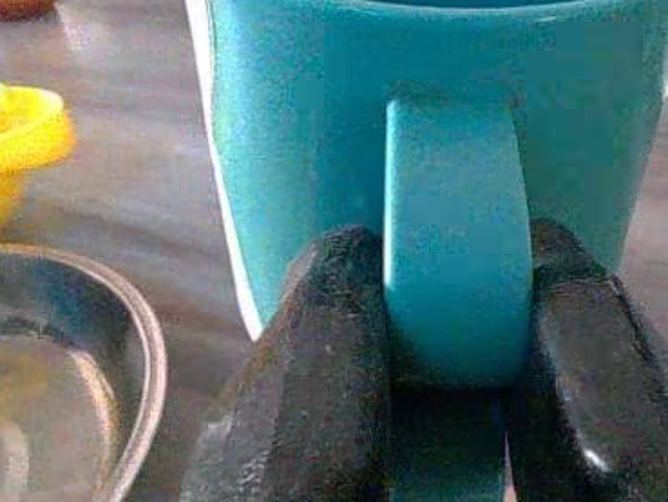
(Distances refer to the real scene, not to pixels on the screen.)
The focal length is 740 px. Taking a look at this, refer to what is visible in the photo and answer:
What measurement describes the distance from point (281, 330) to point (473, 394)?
22mm

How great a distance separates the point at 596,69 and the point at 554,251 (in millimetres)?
28

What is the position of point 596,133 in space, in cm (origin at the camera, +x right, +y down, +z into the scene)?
(3.7, -1.7, 10.0)

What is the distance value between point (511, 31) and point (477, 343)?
3.7 cm

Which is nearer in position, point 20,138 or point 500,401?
point 500,401

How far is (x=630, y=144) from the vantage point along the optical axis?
0.364 ft

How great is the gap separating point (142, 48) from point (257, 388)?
1.550ft

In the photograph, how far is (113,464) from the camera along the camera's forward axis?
206 millimetres

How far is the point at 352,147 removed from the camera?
96 millimetres

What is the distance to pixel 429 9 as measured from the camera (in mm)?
83

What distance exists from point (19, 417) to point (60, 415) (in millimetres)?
14

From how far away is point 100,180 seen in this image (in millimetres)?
350

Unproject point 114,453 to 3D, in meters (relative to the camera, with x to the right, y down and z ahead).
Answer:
(-0.059, 0.055, 0.209)

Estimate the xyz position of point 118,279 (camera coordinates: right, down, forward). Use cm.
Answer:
(-6.8, 0.9, 24.2)

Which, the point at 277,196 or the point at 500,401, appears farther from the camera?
the point at 277,196

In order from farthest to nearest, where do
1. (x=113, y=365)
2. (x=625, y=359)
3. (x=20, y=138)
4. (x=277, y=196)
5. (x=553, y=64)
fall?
(x=20, y=138) → (x=113, y=365) → (x=277, y=196) → (x=553, y=64) → (x=625, y=359)

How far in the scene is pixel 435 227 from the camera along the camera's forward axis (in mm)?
74

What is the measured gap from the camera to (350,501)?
0.058 metres

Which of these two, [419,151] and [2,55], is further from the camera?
[2,55]

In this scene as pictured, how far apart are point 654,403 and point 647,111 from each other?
65 mm

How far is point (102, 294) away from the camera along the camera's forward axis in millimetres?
238

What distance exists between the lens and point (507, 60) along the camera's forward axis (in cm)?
8.5

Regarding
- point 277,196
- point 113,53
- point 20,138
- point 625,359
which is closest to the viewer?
point 625,359
